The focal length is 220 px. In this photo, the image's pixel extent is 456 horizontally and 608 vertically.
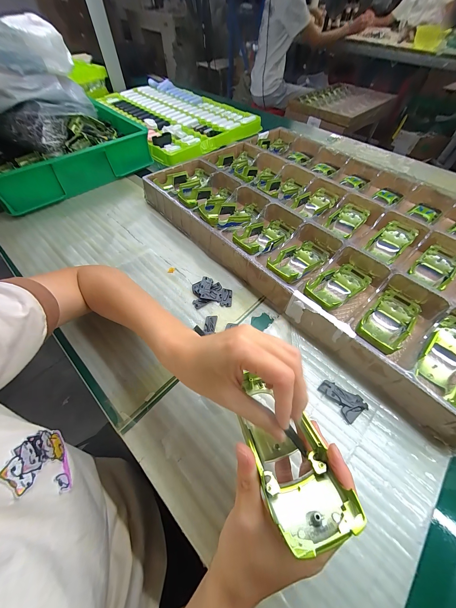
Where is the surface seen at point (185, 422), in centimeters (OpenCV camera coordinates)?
(-4.9, 13.8, 25.4)

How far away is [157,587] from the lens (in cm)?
27.3

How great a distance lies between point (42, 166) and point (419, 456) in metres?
0.754

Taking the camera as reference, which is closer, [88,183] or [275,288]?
[275,288]

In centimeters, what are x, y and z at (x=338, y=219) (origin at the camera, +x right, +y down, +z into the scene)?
(22.8, -17.5, 45.0)

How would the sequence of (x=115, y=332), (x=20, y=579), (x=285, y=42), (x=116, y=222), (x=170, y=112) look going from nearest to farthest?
(x=20, y=579)
(x=115, y=332)
(x=116, y=222)
(x=170, y=112)
(x=285, y=42)

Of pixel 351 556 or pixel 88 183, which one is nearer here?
pixel 351 556

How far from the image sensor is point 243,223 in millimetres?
425

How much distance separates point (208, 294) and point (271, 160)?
1.356 feet

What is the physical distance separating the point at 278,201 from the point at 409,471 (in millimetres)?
442

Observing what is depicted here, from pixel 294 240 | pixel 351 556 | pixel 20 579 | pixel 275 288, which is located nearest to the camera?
pixel 20 579

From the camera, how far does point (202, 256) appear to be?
402 mm

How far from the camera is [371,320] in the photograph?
321 millimetres

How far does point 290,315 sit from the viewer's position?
12.64 inches

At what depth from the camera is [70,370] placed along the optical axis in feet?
3.689

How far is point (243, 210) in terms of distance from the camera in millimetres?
473

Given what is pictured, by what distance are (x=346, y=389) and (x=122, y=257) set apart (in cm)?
41.2

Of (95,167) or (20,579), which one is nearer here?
(20,579)

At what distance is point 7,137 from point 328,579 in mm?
919

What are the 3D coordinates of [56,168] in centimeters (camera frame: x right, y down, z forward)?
(-34.7, -27.4, 44.0)

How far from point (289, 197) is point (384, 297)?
0.919 ft

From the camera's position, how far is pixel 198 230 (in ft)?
1.287

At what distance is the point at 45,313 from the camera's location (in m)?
0.233
